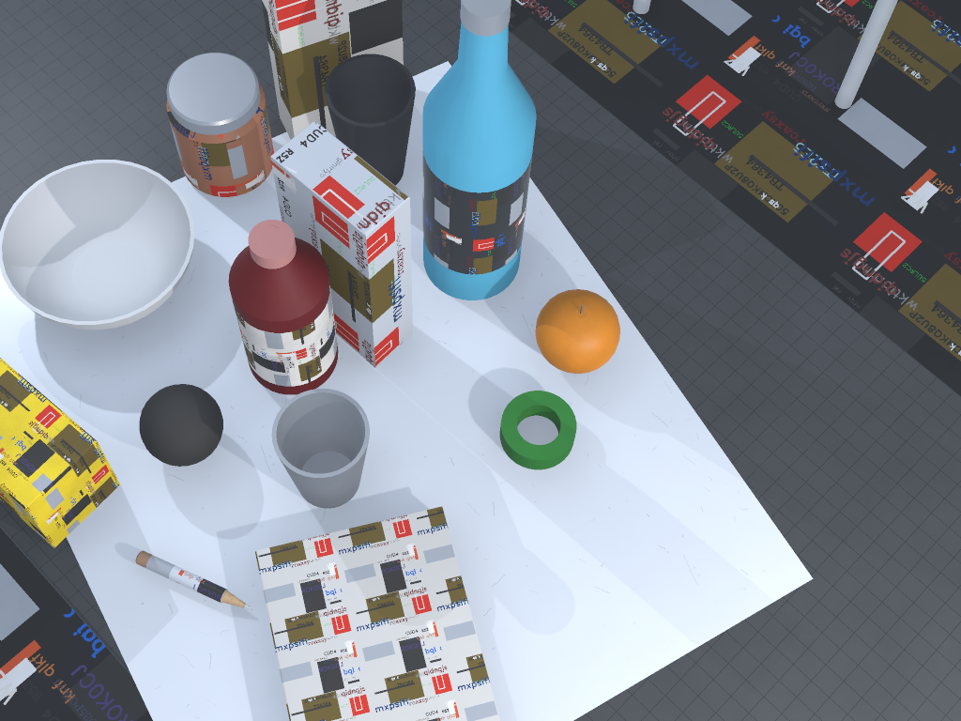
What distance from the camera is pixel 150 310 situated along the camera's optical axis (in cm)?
101.3

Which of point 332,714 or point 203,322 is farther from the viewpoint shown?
point 203,322

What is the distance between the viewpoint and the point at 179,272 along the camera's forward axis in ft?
3.34

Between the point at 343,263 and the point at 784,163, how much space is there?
1.46 meters

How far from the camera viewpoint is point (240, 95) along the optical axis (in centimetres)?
103.4

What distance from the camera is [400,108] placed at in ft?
3.55

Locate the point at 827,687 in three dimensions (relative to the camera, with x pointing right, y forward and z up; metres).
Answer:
(0.237, 0.949, -0.224)

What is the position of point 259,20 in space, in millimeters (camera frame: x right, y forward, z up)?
(-190, 1192, 292)

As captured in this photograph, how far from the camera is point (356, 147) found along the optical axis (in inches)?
41.44

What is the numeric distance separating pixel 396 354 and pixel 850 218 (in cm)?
134.5

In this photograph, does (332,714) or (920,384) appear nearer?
(332,714)

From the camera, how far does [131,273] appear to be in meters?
1.07

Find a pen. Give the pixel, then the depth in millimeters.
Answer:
(188,579), 957 millimeters

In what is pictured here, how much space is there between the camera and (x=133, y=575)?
0.97 metres

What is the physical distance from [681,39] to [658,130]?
0.20 m

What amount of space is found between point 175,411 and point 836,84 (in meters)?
1.66

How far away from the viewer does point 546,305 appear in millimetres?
1024

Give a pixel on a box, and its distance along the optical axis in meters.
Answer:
(351, 237), 0.896 meters

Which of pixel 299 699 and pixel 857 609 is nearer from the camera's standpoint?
pixel 299 699
